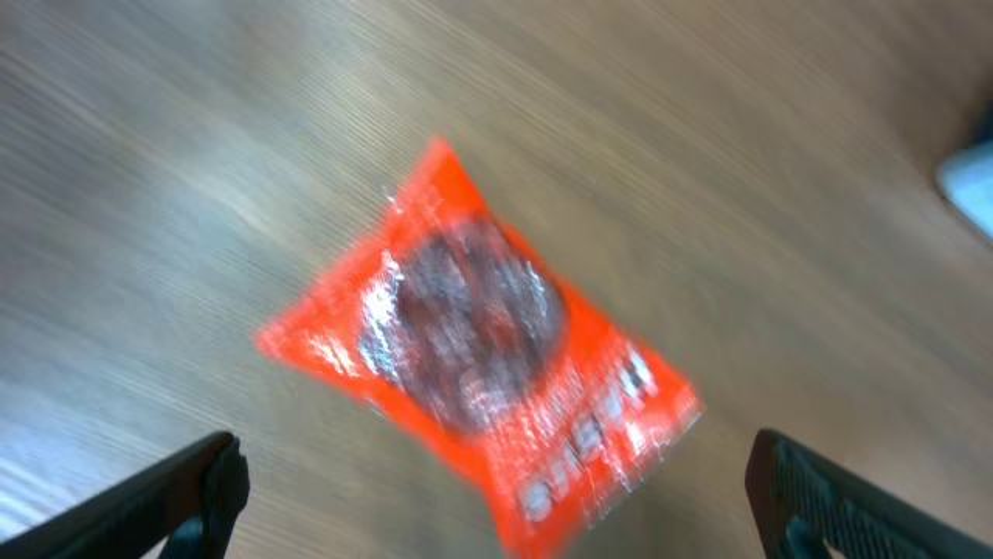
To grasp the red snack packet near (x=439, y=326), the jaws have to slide left.
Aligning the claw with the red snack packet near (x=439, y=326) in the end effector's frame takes 3 centimeters to the left and 5 centimeters down.
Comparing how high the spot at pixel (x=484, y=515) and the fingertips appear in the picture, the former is lower.
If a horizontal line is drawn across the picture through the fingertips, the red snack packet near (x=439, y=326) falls above it.
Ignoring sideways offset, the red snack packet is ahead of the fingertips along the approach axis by 13 centimeters.
